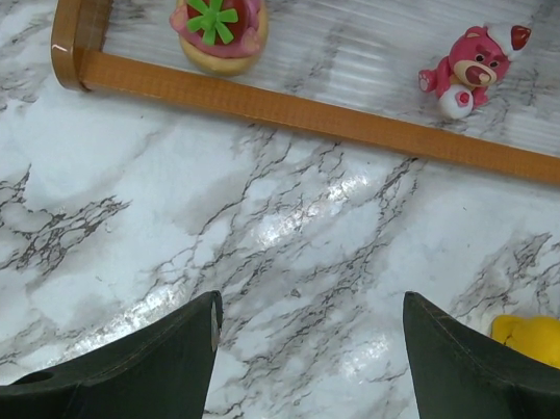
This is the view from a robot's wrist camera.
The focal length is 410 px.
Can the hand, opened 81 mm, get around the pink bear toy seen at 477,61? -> Yes
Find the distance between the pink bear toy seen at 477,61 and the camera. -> 244 mm
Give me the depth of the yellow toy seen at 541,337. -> 257 mm
